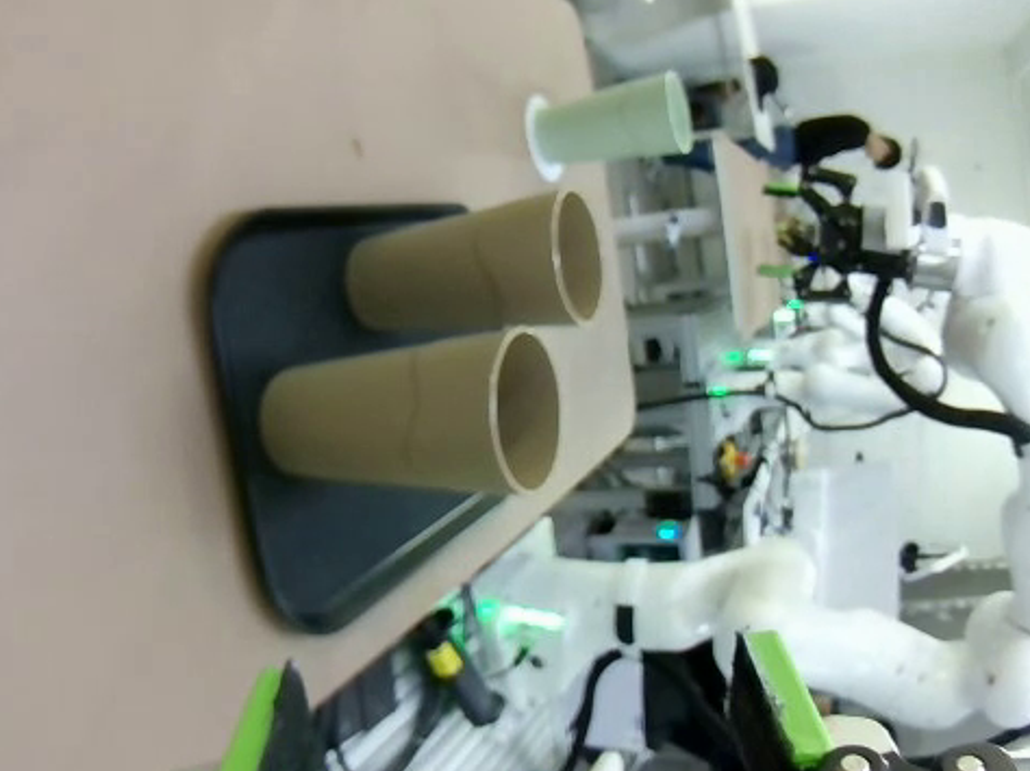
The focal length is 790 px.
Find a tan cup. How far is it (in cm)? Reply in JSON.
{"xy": [453, 413], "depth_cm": 37.2}
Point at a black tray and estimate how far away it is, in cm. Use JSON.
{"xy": [331, 544], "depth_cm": 50.1}
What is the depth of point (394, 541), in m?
0.562
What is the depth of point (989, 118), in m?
3.857
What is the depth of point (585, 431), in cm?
90.4
